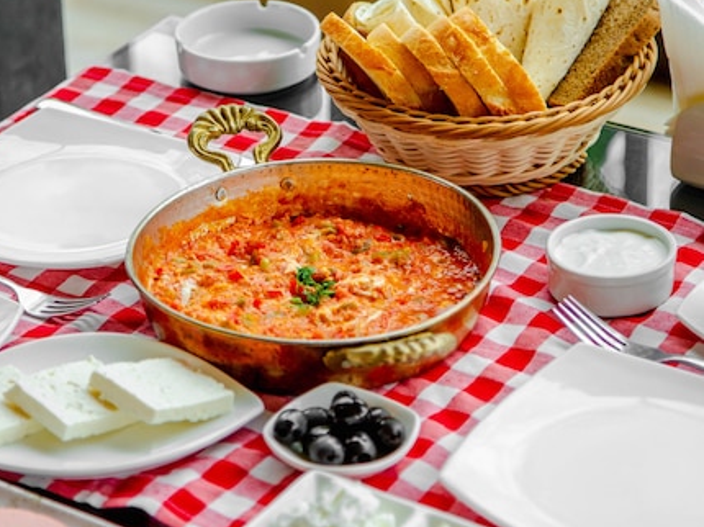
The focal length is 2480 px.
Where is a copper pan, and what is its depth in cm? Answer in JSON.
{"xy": [333, 200], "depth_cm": 152.0}
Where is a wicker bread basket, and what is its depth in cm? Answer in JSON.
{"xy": [487, 136], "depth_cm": 150.0}
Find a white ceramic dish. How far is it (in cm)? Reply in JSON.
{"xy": [99, 447], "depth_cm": 132.4}
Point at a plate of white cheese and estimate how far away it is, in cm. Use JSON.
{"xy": [85, 408], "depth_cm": 132.7}
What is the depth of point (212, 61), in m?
1.713
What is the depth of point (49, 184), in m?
1.596
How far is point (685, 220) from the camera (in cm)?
155.4
